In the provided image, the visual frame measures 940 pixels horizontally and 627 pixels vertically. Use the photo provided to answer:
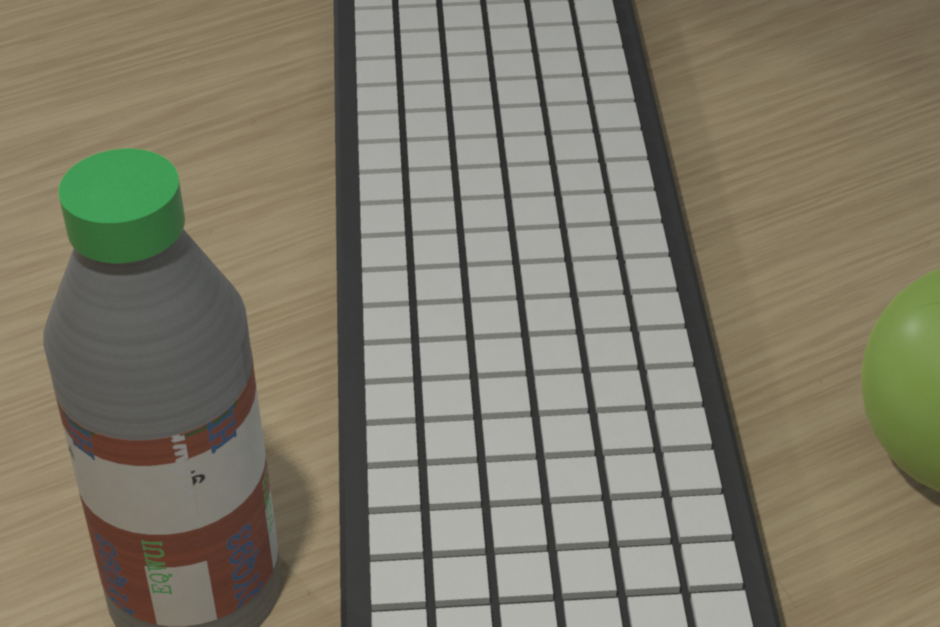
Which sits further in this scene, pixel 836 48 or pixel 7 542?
pixel 836 48

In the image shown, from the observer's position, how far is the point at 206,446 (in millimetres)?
474

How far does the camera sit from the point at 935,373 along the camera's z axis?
530 mm

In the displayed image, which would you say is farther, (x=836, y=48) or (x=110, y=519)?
(x=836, y=48)

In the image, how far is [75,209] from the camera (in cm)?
43.4

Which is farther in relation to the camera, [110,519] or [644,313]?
[644,313]

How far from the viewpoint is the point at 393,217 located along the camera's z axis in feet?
2.143

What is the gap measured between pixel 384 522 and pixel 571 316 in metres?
0.112

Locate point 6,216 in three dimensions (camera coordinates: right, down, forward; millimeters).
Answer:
(-180, -38, 683)

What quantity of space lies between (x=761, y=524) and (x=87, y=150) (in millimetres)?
320

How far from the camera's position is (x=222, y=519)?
49.5 centimetres

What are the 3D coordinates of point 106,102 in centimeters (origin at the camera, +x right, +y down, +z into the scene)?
(-15.2, -8.9, 73.8)

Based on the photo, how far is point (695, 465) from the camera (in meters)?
0.560

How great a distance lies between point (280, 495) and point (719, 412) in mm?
147

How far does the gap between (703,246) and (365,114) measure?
14.6 cm

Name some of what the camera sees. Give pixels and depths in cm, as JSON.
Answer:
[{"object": "keyboard", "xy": [523, 333], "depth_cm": 61.1}]

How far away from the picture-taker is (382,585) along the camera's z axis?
52.6 centimetres

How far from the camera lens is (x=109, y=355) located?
45.0 cm
